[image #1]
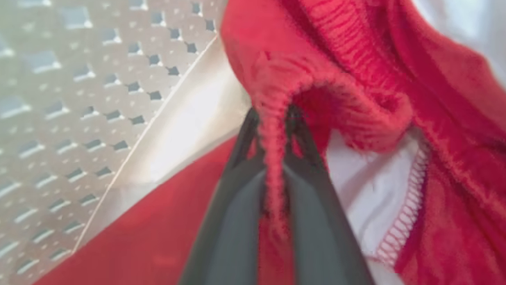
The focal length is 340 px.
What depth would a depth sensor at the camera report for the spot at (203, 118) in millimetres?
163
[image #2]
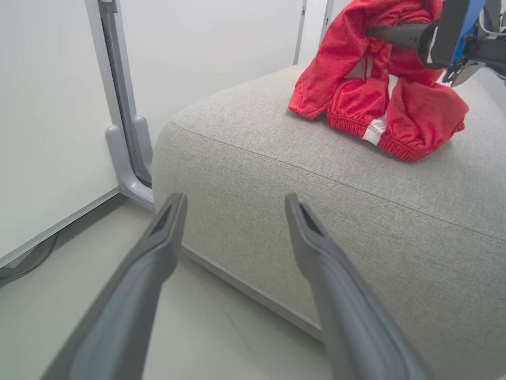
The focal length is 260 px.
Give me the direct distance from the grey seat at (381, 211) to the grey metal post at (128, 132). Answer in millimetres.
613
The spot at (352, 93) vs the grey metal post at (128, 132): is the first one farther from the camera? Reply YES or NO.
NO
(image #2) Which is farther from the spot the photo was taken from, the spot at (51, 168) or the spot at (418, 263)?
spot at (51, 168)
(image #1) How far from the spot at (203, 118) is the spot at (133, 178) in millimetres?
40
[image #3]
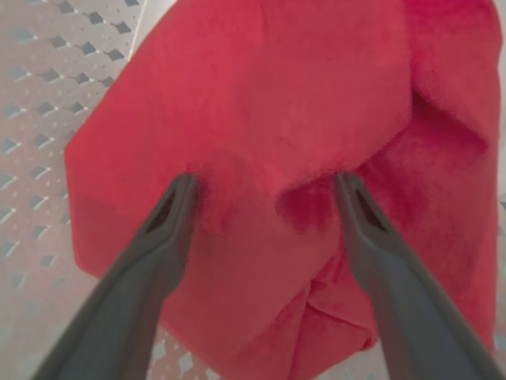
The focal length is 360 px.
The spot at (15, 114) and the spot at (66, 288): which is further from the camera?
spot at (66, 288)
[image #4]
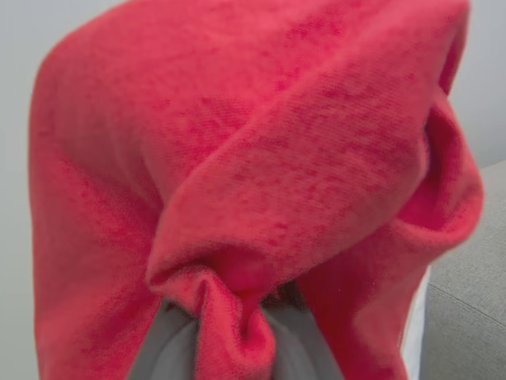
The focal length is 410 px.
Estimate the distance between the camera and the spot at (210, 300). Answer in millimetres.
72
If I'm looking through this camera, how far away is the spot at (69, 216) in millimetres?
100
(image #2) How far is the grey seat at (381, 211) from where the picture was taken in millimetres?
266
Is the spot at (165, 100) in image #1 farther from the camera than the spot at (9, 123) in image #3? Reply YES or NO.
YES
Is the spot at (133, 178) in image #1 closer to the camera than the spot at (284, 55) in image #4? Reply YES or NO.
NO
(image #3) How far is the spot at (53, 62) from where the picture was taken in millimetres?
131
